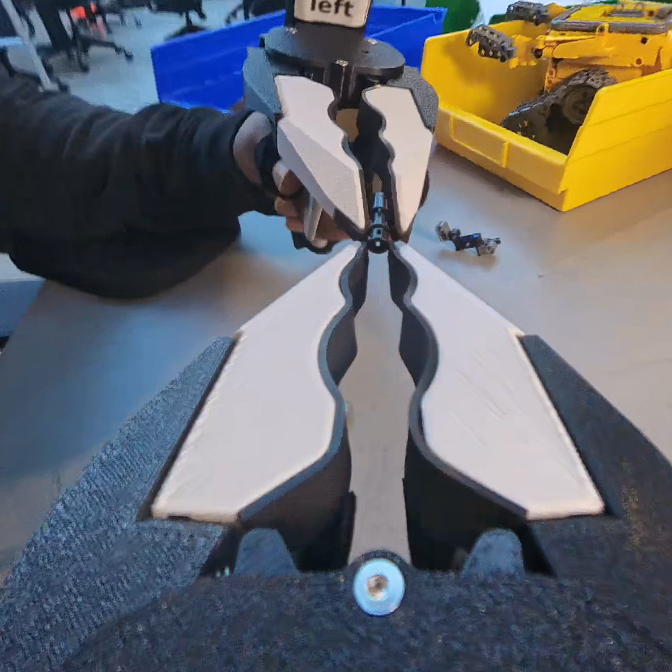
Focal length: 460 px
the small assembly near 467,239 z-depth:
32.6 centimeters
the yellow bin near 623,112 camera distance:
29.6 centimeters
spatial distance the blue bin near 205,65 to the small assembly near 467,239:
41.9 centimeters
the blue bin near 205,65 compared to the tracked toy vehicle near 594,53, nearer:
the tracked toy vehicle
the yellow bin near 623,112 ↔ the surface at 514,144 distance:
8.0 centimeters
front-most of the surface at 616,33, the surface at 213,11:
the surface at 616,33
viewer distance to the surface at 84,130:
34.3 centimeters
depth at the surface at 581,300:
28.2 centimeters
